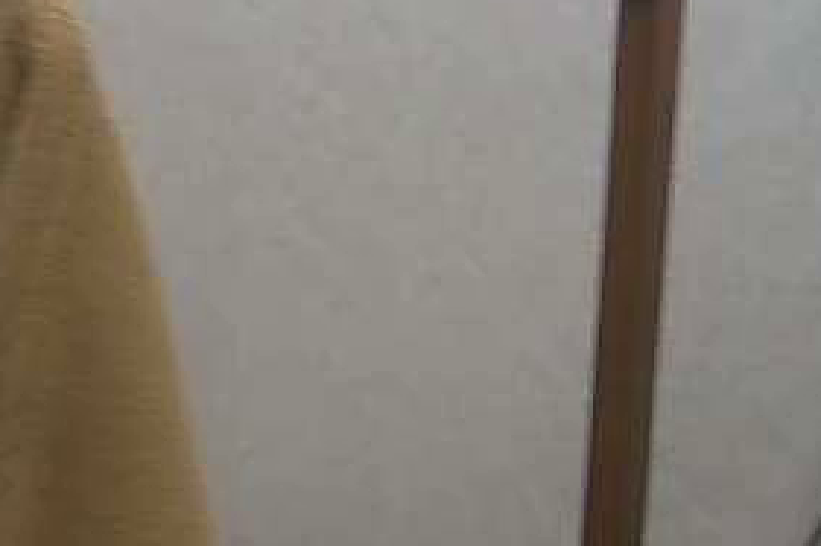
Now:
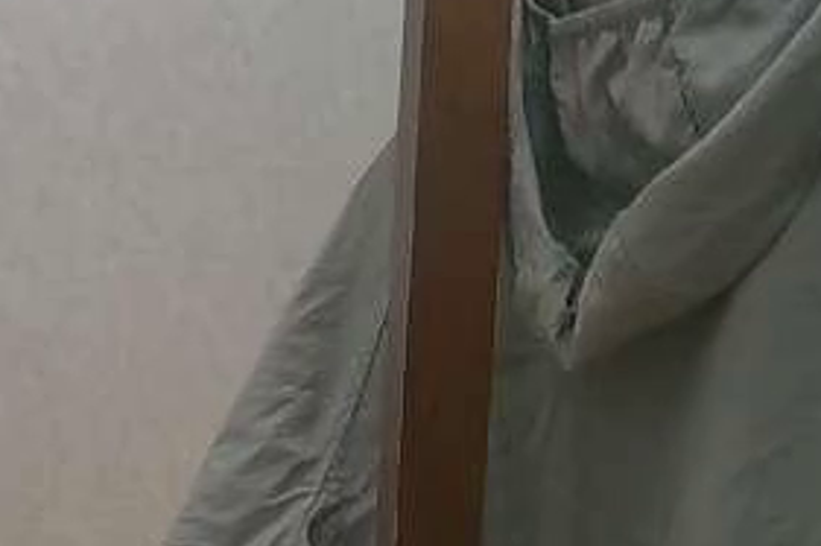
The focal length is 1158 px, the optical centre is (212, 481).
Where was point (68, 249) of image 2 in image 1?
out of view
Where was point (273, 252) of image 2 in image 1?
out of view
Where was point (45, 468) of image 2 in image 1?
out of view
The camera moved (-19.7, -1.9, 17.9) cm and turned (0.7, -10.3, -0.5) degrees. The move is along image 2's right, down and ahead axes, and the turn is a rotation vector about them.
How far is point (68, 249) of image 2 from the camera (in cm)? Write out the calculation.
In image 1: out of view, so can't triangulate
Depth by eye ≈ 183.6 cm
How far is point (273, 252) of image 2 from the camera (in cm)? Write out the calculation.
In image 1: out of view, so can't triangulate
Depth by eye ≈ 200.3 cm
